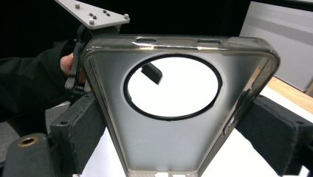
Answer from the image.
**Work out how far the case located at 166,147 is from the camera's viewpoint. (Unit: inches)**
4.2 in.

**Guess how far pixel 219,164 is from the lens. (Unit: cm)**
27.1 cm.

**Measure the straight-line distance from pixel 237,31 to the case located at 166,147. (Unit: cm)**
163.5 cm.

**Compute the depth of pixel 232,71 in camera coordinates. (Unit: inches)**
2.5 in.

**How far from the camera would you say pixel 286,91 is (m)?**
0.450 m.

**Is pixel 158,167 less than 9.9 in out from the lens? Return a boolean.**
True

